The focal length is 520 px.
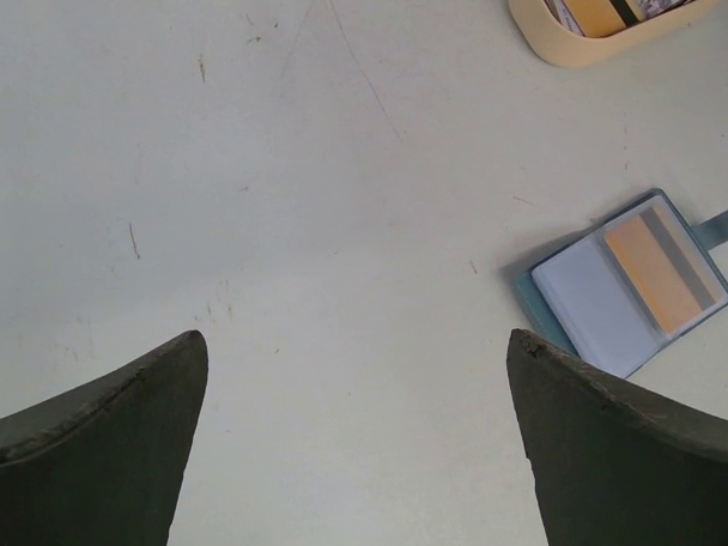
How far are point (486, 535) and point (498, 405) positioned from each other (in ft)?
0.282

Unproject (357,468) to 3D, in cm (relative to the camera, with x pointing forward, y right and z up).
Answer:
(33.9, -0.4, -13.0)

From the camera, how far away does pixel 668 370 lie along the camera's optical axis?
1.244 ft

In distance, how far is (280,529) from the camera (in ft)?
1.069

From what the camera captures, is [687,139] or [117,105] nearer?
[117,105]

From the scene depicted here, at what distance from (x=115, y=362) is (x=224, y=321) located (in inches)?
2.93

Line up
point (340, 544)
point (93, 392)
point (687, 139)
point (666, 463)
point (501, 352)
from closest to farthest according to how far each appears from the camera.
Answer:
point (666, 463)
point (93, 392)
point (340, 544)
point (501, 352)
point (687, 139)

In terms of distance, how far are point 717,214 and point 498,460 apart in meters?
0.248

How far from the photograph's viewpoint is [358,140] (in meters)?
0.389

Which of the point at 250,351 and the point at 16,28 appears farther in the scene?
the point at 16,28

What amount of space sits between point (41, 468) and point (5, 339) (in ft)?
1.052

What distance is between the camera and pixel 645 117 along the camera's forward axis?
422 mm

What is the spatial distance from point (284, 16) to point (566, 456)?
1.301 feet

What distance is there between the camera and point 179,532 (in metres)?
0.319

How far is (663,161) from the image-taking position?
416 millimetres

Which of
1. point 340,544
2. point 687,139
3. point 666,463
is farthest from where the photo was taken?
point 687,139

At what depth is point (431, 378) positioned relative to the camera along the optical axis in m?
0.357

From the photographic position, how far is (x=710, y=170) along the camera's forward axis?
0.419m

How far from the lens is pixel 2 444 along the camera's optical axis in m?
0.069

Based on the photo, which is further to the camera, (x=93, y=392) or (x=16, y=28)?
(x=16, y=28)

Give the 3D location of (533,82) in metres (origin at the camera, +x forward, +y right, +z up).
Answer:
(0.417, 0.137, 0.154)

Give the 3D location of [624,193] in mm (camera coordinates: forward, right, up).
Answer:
(405, 205, 63)

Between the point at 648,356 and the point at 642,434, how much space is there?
333 millimetres
